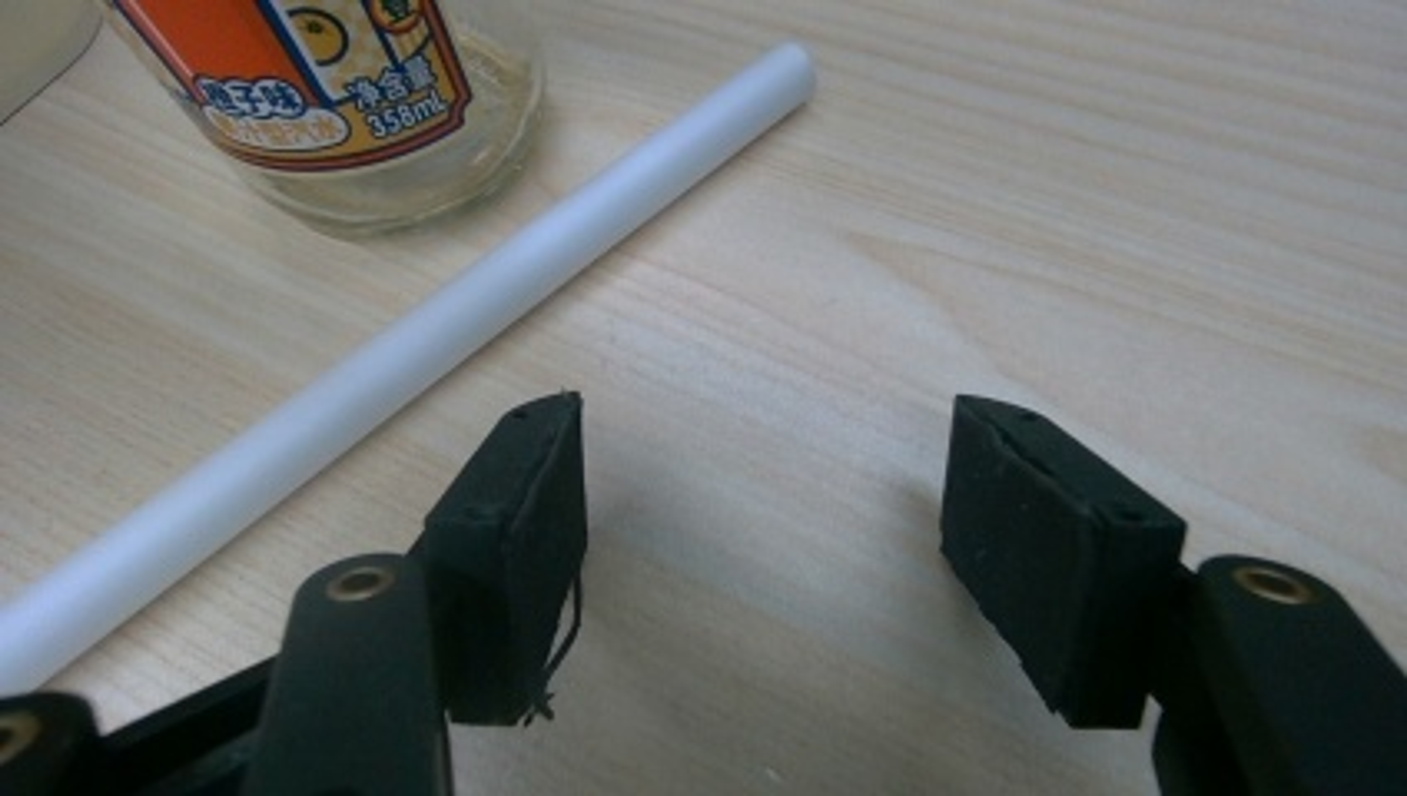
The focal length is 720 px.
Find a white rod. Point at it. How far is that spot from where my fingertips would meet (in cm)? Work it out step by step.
Where the fingertips would meet: pixel (759, 439), depth ≈ 11.2 cm
White rod: pixel (64, 611), depth ≈ 10.0 cm
Ahead = object depth - fingertip depth = 10.0 - 11.2 = -1.2 cm
Right of the fingertips ≈ -9.8 cm
Down from the fingertips ≈ 2.4 cm
Straight-line distance = √(ahead² + right² + down²) = √((-1.2)² + (-9.8)² + 2.4²) = 10.2 cm
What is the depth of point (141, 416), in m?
0.123
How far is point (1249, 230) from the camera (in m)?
0.133
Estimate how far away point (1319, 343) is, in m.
0.121
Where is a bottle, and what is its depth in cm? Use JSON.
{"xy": [363, 101], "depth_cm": 10.8}
